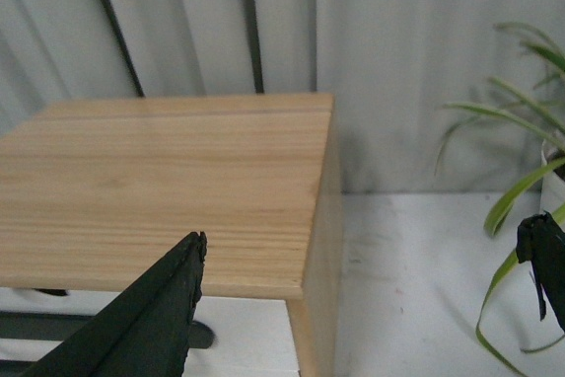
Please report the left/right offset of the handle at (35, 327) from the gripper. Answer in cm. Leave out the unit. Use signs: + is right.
-19.8
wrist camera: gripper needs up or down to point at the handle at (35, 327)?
down
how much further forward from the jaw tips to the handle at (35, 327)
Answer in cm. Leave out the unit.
9.0
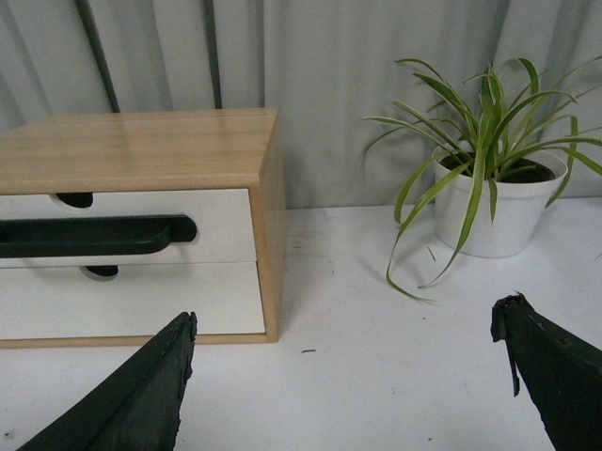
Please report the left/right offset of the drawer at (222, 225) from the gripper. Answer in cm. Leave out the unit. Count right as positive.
-8.2
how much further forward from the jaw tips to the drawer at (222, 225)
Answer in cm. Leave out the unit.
22.5
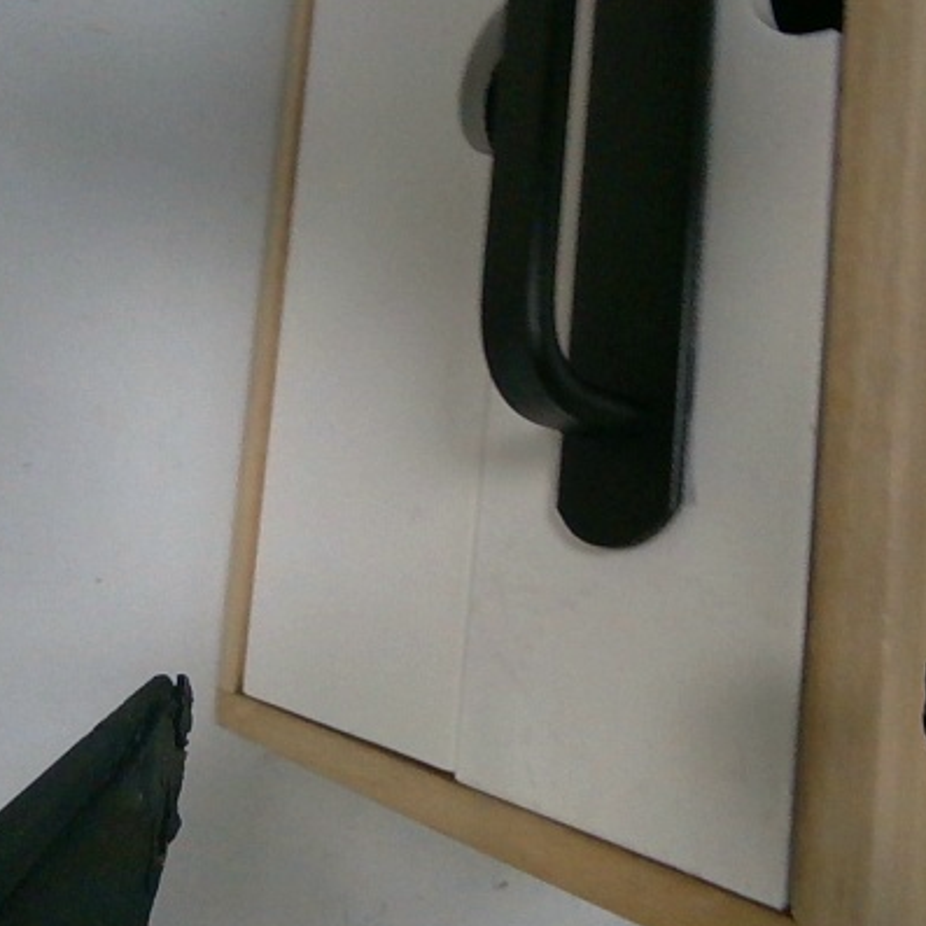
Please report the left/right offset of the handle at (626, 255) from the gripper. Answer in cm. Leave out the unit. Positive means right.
2.3
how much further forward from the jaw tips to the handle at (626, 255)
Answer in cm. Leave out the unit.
8.8
